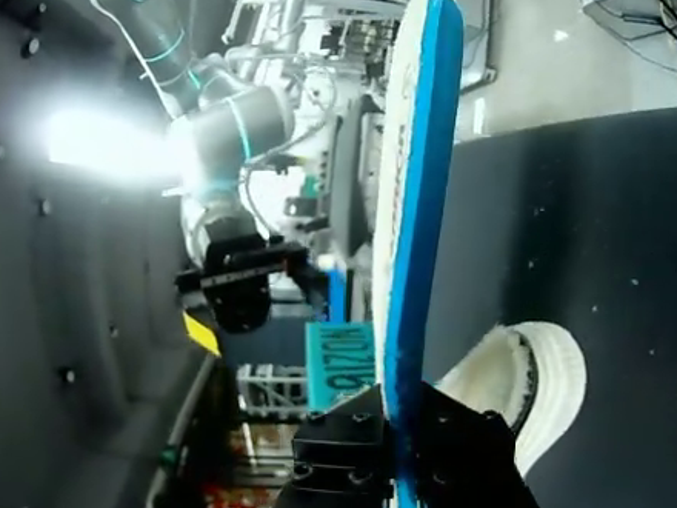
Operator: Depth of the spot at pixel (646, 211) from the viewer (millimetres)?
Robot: 112 mm
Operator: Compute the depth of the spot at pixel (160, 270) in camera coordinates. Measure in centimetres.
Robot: 415.1 cm
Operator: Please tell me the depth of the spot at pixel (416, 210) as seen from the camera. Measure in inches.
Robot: 2.7 in
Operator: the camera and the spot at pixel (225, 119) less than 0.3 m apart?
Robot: no
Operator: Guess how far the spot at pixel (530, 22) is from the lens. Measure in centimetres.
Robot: 108.1 cm
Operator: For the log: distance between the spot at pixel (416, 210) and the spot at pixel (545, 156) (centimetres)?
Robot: 20.2 cm
